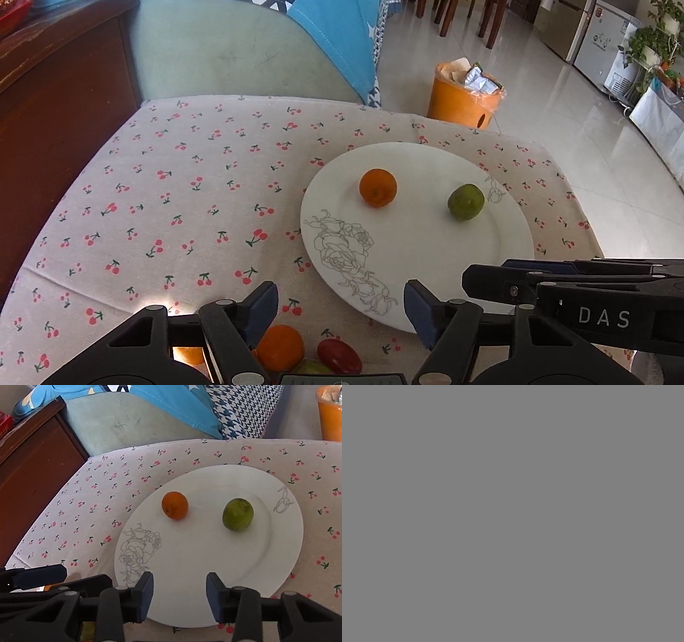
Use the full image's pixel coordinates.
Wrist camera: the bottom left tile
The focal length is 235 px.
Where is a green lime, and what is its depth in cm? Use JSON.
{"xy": [238, 515], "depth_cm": 22.0}
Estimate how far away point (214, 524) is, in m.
0.252
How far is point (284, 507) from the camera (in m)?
0.218
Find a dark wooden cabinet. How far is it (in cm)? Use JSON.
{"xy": [8, 487], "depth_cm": 37.3}
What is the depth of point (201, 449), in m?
0.355
